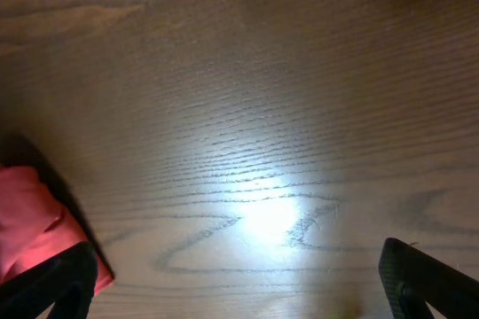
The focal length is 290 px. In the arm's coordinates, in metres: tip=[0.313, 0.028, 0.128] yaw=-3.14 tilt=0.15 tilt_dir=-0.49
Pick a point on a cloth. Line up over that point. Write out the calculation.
Cloth: at (17, 227)
Spot straight below the gripper: (261, 140)
Offset right in the picture ≈ -0.208 m
Offset up in the picture ≈ -0.079 m
Picture right, in the arm's axes = (cos(yaw), sin(yaw)) = (cos(-3.14), sin(-3.14)) = (-1.000, -0.002)
Picture up, in the arm's axes = (-sin(yaw), cos(yaw)) = (0.002, -1.000)
Move = offset right * picture right + offset up * picture up = -0.208 * (-1.000, -0.002) + (-0.079) * (0.002, -1.000) = (0.208, 0.079) m
New position = tip + move = (0.313, 0.028) + (0.208, 0.079) = (0.521, 0.107) m
Distance to move = sqrt(0.208^2 + 0.079^2) = 0.222 m
Already lined up (within 0.02 m)? 0.222 >= 0.02, so no
